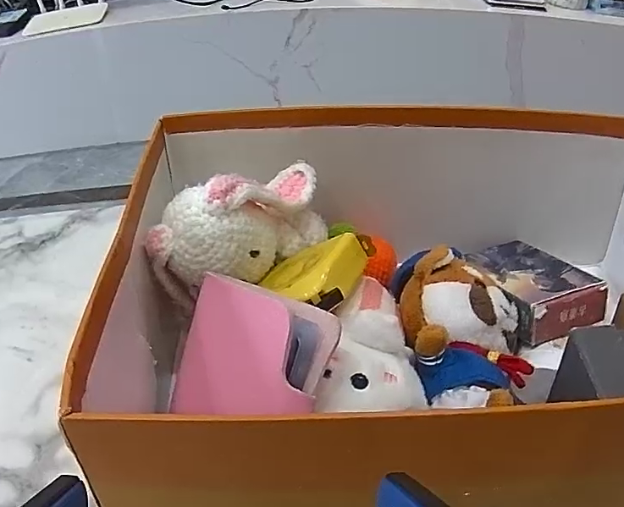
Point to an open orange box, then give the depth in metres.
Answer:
(318, 482), 0.200 metres

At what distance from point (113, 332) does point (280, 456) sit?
0.09m

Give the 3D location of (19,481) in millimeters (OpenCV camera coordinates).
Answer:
(-153, 118, 290)

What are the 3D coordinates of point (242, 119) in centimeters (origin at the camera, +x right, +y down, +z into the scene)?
(-3.8, -7.6, 35.2)

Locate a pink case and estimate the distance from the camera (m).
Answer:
(242, 355), 0.247 m

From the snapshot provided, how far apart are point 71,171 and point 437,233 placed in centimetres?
118.9

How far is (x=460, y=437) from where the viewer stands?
18.8 centimetres

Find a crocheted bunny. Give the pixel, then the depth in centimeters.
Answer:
[234, 228], 29.2 centimeters

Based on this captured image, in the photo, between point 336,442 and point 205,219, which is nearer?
point 336,442

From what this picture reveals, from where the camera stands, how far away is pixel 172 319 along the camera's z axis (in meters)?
0.33

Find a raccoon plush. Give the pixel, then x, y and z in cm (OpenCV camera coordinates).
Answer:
(462, 313), at (7.3, 2.8, 29.9)

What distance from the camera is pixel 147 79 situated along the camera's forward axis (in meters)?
1.38

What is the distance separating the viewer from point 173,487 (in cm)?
20.2

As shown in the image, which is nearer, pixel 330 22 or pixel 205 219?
pixel 205 219

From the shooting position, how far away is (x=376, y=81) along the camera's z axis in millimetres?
1422

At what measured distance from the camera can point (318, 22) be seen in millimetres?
1334

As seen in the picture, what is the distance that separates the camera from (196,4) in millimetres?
1358

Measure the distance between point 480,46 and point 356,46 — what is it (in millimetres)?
289

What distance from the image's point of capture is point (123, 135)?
1.46 metres

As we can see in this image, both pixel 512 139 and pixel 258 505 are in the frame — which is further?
pixel 512 139

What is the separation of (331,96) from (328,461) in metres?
1.32
